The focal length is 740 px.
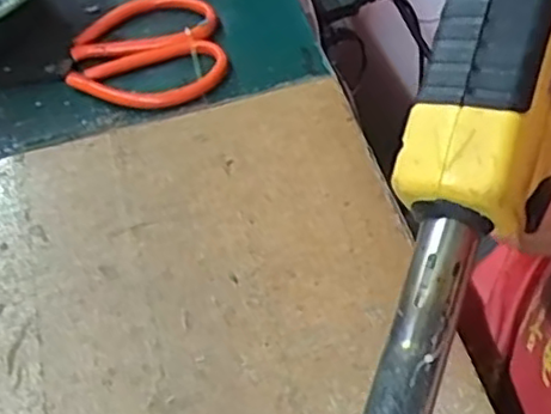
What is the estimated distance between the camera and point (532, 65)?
166 millimetres

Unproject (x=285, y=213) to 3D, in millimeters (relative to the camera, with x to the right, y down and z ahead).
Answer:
(4, 3, 314)

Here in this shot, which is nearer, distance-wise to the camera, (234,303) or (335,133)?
(234,303)

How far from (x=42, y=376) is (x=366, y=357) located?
0.397ft

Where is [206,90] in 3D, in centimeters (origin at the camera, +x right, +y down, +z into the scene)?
(-3.3, -5.6, 36.7)

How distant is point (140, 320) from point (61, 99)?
0.462ft

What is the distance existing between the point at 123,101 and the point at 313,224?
120 mm

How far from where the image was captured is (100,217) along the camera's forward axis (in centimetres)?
32.2

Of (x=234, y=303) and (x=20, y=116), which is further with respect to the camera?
(x=20, y=116)

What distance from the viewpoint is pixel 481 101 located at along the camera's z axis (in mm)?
166

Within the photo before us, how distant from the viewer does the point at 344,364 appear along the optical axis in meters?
0.27

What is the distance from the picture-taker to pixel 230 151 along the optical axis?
340 mm

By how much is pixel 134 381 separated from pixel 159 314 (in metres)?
0.03

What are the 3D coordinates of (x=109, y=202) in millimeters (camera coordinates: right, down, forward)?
(-72, -1, 327)

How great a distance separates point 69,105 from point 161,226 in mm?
97

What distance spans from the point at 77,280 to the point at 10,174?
0.234 ft

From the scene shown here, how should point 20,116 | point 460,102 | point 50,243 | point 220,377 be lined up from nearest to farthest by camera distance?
point 460,102
point 220,377
point 50,243
point 20,116

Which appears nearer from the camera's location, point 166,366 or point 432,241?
point 432,241

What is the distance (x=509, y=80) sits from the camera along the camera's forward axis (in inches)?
6.48

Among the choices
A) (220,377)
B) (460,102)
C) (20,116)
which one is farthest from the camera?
(20,116)

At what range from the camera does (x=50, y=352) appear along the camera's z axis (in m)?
0.28

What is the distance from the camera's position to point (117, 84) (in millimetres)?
380

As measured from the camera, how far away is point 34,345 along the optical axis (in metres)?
0.29
